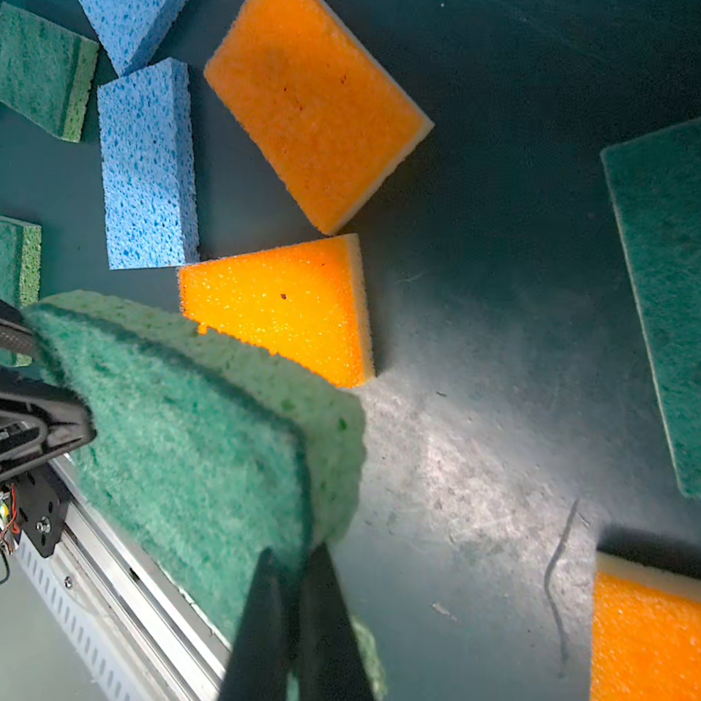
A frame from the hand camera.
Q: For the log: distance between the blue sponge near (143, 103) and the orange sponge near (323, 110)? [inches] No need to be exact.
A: 6 inches
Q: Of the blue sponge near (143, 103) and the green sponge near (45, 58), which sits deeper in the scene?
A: the green sponge
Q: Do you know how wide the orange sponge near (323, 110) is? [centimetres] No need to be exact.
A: 7 centimetres
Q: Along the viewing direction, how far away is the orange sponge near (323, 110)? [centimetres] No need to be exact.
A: 24 centimetres
